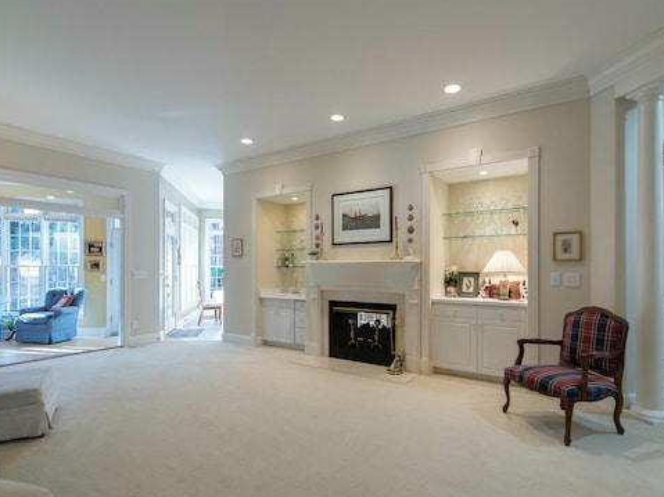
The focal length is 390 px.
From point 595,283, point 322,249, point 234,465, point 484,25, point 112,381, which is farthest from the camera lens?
point 322,249

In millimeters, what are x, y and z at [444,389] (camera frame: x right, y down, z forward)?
(1187, 1498, 4039)

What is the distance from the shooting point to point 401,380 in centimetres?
438

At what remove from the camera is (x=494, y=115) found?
14.1ft

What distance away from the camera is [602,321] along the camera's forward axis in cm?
325

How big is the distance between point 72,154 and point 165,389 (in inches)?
156

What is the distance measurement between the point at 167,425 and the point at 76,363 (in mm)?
2990

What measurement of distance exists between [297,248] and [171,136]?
97.5 inches

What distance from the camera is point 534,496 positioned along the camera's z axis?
2107mm

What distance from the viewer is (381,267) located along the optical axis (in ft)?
16.1

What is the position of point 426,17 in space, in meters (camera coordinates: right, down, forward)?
(0.68, -1.66, 2.88)

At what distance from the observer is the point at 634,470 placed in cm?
238

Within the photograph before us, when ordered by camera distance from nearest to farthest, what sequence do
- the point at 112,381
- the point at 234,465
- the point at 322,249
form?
the point at 234,465 → the point at 112,381 → the point at 322,249

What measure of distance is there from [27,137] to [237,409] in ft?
15.6

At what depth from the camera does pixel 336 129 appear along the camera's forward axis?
205 inches

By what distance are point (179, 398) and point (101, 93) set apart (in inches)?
127

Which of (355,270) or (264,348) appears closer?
(355,270)

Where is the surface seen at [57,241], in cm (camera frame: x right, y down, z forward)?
(-551, -12, 799)

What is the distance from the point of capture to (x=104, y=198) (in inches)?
300

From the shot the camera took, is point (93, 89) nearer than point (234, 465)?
No

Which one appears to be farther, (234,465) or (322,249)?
(322,249)

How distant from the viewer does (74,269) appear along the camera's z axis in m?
8.01

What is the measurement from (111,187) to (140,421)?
438 centimetres
